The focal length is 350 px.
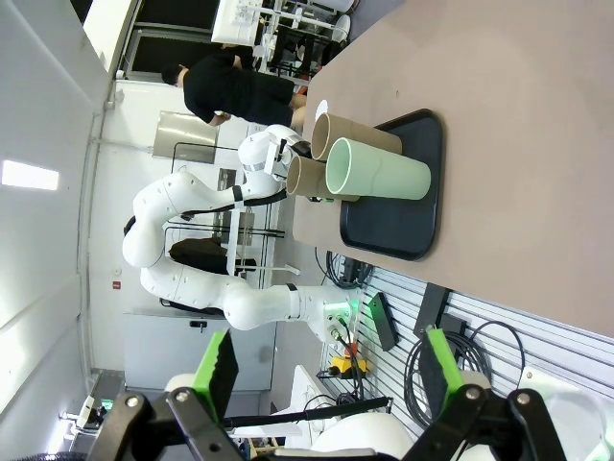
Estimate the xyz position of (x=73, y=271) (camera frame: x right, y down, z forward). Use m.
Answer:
(-2.766, 0.353, 3.387)

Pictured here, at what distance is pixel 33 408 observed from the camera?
6.996 ft

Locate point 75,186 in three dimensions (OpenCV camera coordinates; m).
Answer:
(-2.620, -0.614, 3.220)

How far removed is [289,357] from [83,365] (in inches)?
109.95

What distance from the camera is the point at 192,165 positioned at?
4207 mm

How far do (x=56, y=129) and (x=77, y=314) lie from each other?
224.9 centimetres

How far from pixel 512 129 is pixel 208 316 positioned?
4.159 metres

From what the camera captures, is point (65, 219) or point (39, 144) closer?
point (39, 144)

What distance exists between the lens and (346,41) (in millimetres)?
2949

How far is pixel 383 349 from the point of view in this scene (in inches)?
33.78

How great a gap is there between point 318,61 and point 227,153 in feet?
5.931

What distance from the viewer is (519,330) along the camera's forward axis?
0.497 m

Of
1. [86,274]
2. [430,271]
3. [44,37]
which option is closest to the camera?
[430,271]

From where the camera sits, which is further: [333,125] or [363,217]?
[363,217]

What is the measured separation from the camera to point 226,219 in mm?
4374

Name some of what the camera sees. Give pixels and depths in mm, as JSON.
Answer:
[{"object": "tray", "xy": [401, 227], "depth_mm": 614}]

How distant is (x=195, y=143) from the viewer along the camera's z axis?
417.7 cm

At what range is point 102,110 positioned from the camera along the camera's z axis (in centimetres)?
364.8
